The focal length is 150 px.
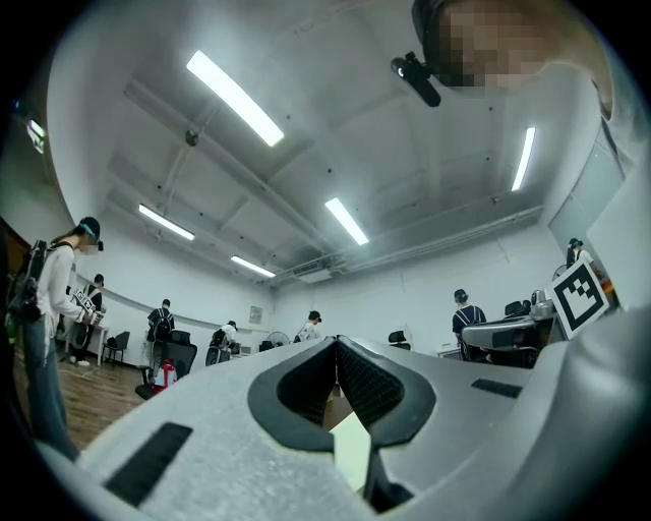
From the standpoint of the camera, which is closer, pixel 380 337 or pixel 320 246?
pixel 380 337

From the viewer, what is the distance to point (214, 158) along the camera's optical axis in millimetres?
1737

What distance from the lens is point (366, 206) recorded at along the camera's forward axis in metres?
3.139

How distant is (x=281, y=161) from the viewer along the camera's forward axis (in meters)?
2.191

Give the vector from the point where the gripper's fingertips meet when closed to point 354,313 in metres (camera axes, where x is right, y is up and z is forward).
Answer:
(0.557, -1.281, 3.585)

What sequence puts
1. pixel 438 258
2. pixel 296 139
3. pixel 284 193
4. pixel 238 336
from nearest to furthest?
pixel 296 139 → pixel 284 193 → pixel 438 258 → pixel 238 336

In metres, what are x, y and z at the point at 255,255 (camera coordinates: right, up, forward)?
(-2.008, 0.120, 3.825)

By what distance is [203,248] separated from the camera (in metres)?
3.355

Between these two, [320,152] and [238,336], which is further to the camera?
[238,336]

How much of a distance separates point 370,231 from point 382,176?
1499 millimetres

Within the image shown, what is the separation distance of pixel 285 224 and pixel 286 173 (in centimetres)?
99.2

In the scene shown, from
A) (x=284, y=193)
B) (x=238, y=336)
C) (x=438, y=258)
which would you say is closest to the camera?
(x=284, y=193)

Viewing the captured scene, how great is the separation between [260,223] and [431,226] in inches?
162.82

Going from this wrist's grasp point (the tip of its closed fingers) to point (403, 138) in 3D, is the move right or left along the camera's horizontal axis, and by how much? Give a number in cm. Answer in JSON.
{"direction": "right", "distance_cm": 114.4}

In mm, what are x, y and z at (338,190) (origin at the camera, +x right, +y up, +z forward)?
(122, 1333, 2789)

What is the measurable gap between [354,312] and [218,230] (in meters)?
3.812

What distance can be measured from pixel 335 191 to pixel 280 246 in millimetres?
2082

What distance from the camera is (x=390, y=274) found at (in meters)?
3.618

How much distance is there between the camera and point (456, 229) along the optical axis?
3.146 m

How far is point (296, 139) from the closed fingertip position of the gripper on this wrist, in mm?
2659

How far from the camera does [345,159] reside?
89.43 inches

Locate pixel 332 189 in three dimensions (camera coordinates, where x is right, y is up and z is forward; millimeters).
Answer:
(6, 1339, 2757)

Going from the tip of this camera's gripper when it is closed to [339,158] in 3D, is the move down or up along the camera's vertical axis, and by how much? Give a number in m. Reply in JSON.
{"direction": "up", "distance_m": 1.730}

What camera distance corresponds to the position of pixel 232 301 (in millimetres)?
4066

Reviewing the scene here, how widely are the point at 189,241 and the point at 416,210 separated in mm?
5628

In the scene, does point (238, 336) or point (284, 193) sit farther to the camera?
point (238, 336)

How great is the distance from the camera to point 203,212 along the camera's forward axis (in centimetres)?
268.8
